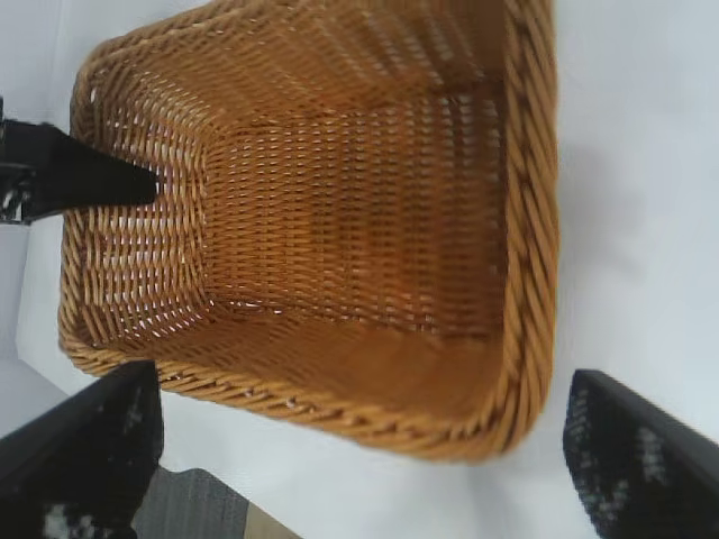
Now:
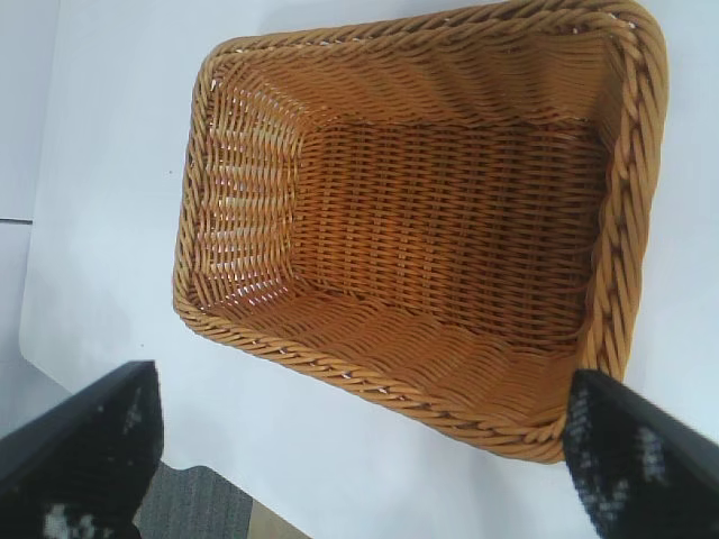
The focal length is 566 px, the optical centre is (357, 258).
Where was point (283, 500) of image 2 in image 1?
[280, 504]
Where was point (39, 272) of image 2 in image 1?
[38, 273]
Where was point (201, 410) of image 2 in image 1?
[198, 413]
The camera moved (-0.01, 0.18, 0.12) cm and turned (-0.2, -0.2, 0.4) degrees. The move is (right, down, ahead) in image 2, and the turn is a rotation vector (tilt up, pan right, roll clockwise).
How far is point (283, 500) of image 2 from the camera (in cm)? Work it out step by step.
Same point in image 1: (280, 504)
Lens distortion: small
With the camera's turn undone = (280, 504) rotated by (0.2, 0.2, -0.4) degrees = (284, 502)
Disparity in y = 502 - 500 = 2 px, too small to triangulate
Estimated depth ≈ 44.0 cm
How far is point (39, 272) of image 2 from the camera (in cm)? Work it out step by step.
Same point in image 1: (38, 273)
Lens distortion: small
With the camera's turn undone = (38, 273) rotated by (0.2, 0.2, -0.4) degrees = (41, 273)
Disparity in x = 41 - 39 = 2 px, too small to triangulate
Estimated depth ≈ 70.0 cm
